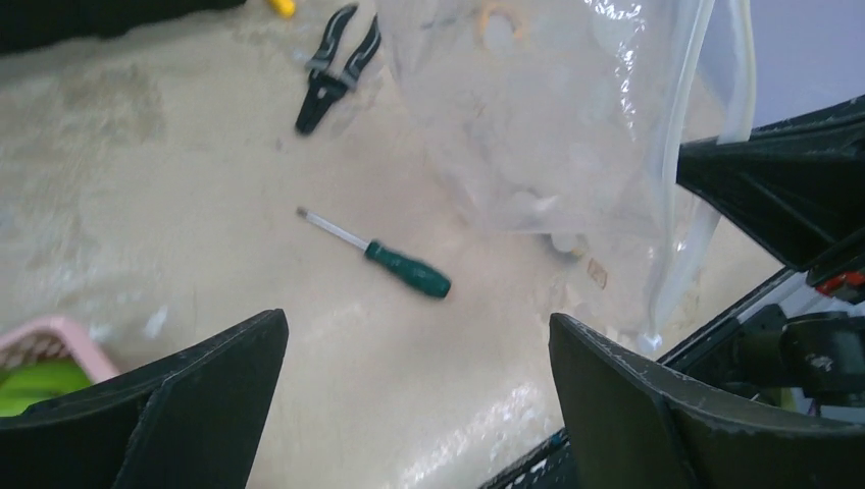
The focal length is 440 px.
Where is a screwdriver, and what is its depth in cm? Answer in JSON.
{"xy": [421, 277], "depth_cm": 41.0}
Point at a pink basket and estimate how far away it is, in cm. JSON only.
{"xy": [52, 336], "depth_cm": 26.9}
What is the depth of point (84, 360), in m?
0.261
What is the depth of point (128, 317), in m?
0.346
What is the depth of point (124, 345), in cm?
34.0
